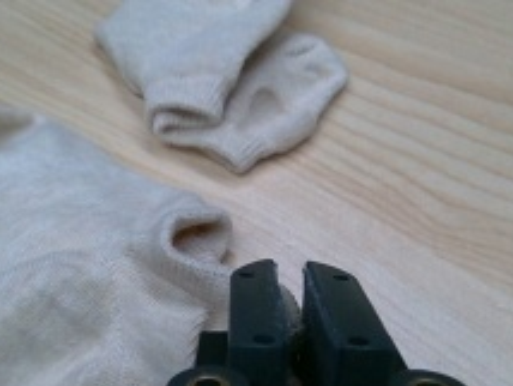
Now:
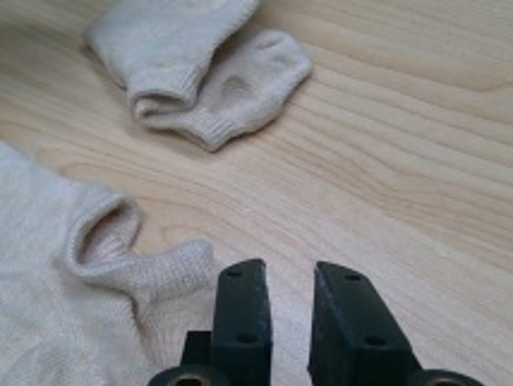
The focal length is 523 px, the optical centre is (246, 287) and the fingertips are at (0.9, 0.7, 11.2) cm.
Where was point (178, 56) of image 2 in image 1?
[203, 65]
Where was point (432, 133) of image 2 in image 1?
[483, 158]
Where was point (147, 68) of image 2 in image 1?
[167, 77]
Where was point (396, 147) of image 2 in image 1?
[444, 174]
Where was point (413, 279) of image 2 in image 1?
[469, 334]
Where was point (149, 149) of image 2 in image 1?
[168, 168]
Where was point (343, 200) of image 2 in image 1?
[387, 236]
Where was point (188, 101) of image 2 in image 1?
[214, 118]
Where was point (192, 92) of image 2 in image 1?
[218, 107]
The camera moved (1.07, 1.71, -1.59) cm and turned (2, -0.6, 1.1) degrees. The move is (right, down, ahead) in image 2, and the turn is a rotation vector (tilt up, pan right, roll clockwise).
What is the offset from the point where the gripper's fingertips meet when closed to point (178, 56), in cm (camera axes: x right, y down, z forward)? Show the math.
In image 1: (203, 65)
Lens distortion: small
Corrected for the turn = (203, 65) rotated by (-2, 0.6, -1.1) degrees = (205, 87)
Parallax in y = 87 - 56 = 31 px
Pixels from centre = 87 - 287 = -200 px
Depth = (focal length · move down - pixels from centre · move ahead) / parallax = (523 · 1.71 - (-200) · (-1.59)) / 31 = (894.33 - 318) / 31 = 576.33 / 31 = 18.6 cm
Right of the camera = (x - centre x) · depth / focal length = (178 - 246) · 18.6 / 523 = -2.4 cm
Down from the camera = (y - centre y) · depth / focal length = (56 - 287) · 18.6 / 523 = -8.2 cm
From the fingertips = (right, down, depth) - fingertips = (-2.4, -8.2, 18.6) - (0.9, 0.7, 11.2) = (-3.3, -8.9, 7.4) cm
Between the fingers? no
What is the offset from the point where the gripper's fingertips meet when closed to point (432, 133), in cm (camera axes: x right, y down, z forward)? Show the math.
In image 1: (483, 158)
Lens distortion: small
Corrected for the turn = (483, 158) rotated by (-2, 0.6, -1.1) degrees = (485, 172)
Parallax in x = 485 - 432 = 53 px
Pixels from centre = 485 - 246 = 239 px
Depth = (focal length · move right - pixels from centre · move ahead) / parallax = (523 · 1.07 - 239 · (-1.59)) / 53 = (559.61 - (-380.01)) / 53 = 939.62 / 53 = 17.7 cm
Right of the camera = (x - centre x) · depth / focal length = (432 - 246) · 17.7 / 523 = 6.3 cm
Down from the camera = (y - centre y) · depth / focal length = (133 - 287) · 17.7 / 523 = -5.2 cm
From the fingertips = (right, down, depth) - fingertips = (6.3, -5.2, 17.7) - (0.9, 0.7, 11.2) = (5.4, -5.9, 6.5) cm
Between the fingers? no
